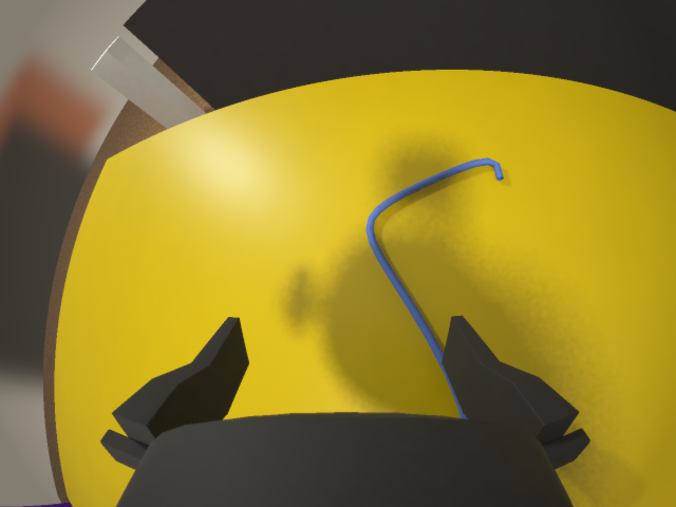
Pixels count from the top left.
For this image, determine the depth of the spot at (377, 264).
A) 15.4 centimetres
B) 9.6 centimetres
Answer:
A)
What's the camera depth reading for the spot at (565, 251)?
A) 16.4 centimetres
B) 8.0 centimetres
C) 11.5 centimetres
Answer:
C)
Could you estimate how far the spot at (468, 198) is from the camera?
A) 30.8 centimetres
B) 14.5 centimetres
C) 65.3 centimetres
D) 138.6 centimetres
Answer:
B)
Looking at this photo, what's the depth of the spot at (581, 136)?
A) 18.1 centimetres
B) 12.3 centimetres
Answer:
B)
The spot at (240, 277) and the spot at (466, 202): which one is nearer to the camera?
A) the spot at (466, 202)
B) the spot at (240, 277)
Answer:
A)
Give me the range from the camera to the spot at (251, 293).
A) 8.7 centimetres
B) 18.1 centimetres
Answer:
B)
